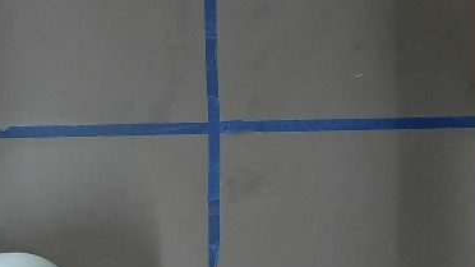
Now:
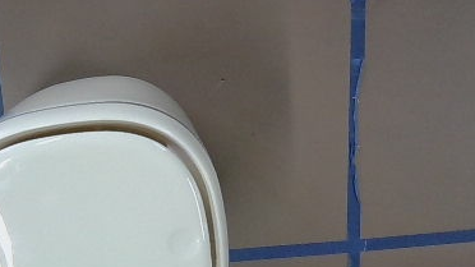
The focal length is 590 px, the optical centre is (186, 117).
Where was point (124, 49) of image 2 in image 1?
[31, 230]
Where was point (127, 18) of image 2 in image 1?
[34, 207]
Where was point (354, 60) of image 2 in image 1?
[211, 246]
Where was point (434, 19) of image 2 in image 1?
[275, 217]
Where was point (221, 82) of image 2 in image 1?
[106, 258]
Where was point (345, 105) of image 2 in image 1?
out of view
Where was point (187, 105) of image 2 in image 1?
out of view
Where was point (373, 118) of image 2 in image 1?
out of view
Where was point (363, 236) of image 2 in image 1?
out of view
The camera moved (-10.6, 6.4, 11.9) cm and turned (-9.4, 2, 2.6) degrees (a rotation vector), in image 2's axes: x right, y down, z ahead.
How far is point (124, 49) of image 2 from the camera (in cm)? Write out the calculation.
Match in image 1: (31, 230)
Lens distortion: small
Corrected for the turn = (31, 230) rotated by (9.4, -2, -2.6) degrees = (15, 140)
Parallax in x = 15 − 124 = -109 px
Pixels from centre = 15 − 186 = -171 px
Depth = (focal length × move right − pixels from centre × move ahead) / parallax = (590 × (-10.6) − (-171) × 11.9) / (-109) = (-6254 − (-2034.9)) / (-109) = -4219.1 / (-109) = 38.7 cm
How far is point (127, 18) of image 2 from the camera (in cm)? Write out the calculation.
Match in image 1: (34, 207)
Lens distortion: small
Corrected for the turn = (34, 207) rotated by (9.4, -2, -2.6) degrees = (16, 117)
Parallax in x = 16 − 127 = -111 px
Pixels from centre = 16 − 186 = -170 px
Depth = (focal length × move right − pixels from centre × move ahead) / parallax = (590 × (-10.6) − (-170) × 11.9) / (-111) = (-6254 − (-2023)) / (-111) = -4231 / (-111) = 38.1 cm
